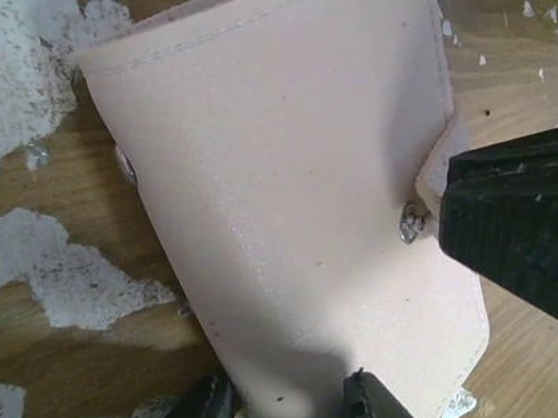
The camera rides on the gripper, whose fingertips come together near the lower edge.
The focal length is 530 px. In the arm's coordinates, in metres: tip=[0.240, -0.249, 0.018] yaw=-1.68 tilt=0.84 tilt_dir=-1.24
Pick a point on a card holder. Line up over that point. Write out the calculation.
Card holder: at (285, 134)
Going straight down, the gripper lands at: (286, 407)
Gap right in the image ≈ -0.006 m
Gap up in the image ≈ 0.049 m
Image right, in the arm's axes = (cos(yaw), sin(yaw)) = (cos(-1.68), sin(-1.68)) = (-0.109, -0.994)
Image up, in the arm's axes = (-sin(yaw), cos(yaw)) = (0.994, -0.109)
Move = gap right × image right + gap up × image up = -0.006 × (-0.109, -0.994) + 0.049 × (0.994, -0.109) = (0.049, 0.001) m
New position = tip + move = (0.240, -0.249) + (0.049, 0.001) = (0.289, -0.248) m
Length of the move = √(0.049² + 0.001²) = 0.049 m
Lined up already (within 0.02 m)? 0.049 ≥ 0.02, so no
